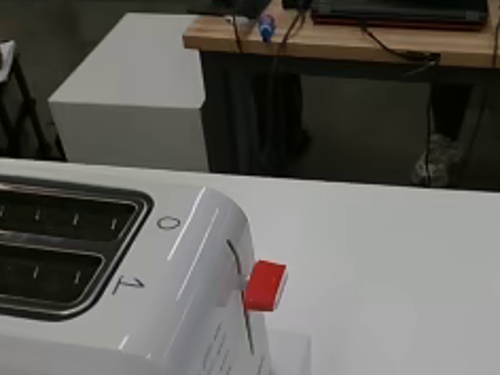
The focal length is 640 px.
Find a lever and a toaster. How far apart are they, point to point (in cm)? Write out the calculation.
Lever: at (265, 284), depth ≈ 39.3 cm
Toaster: at (87, 318), depth ≈ 31.7 cm
Offset in the image plane ≈ 8.5 cm
Depth offset = 39.3 - 31.7 = 7.6 cm
Straight-line distance = √(offset in the image plane² + depth offset²) = √(8.5² + 7.6²) = 11.4 cm
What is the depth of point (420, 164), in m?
2.187
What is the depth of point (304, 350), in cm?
53.0
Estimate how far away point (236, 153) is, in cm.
162.8
